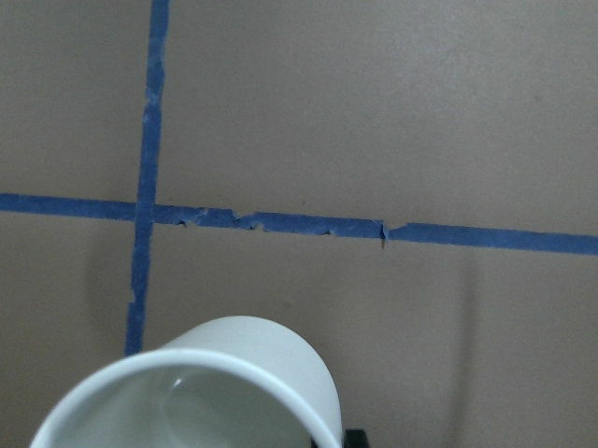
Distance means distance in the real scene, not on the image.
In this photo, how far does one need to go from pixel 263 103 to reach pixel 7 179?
143 mm

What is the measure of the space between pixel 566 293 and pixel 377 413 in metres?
0.114

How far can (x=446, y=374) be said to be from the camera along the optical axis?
0.220 metres

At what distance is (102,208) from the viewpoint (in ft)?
0.752

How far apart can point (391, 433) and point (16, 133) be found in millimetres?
254

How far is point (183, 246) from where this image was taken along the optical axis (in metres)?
0.227

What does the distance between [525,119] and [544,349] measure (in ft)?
0.388

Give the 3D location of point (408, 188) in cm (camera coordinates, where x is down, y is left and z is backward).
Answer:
(-1.8, -5.6, -22.4)

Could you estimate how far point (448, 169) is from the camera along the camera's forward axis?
0.736 ft

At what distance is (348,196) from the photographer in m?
0.225

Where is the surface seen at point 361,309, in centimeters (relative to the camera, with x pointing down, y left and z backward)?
(4.5, -3.1, -22.3)

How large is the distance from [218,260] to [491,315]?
143 mm

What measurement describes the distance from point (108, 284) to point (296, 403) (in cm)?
12.5

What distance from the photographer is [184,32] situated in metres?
0.232

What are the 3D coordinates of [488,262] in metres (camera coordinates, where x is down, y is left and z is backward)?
(0.021, -0.096, -0.221)

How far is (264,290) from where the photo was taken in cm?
22.4

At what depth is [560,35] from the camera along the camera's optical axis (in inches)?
8.87

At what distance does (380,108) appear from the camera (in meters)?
0.227
